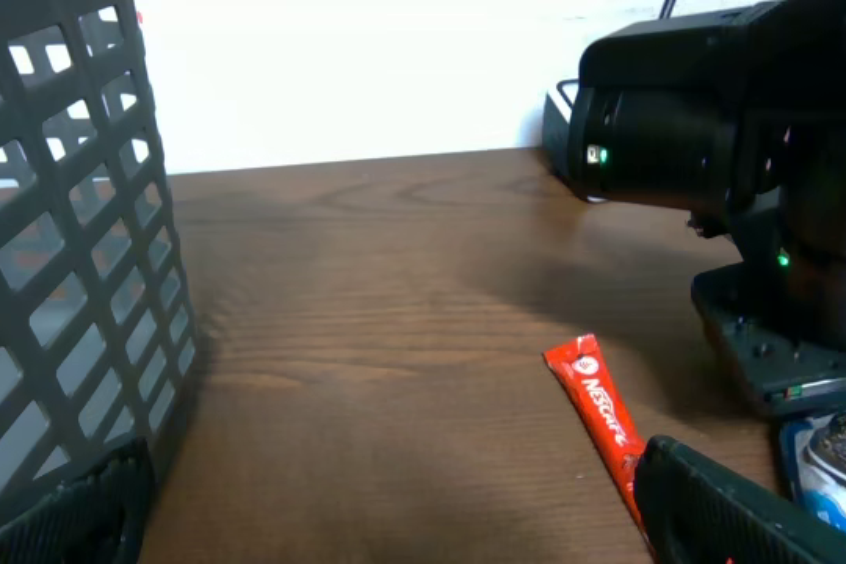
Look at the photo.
### What distance is the red sachet from the robot's fingertips? (Unit: m) Number only.
0.227

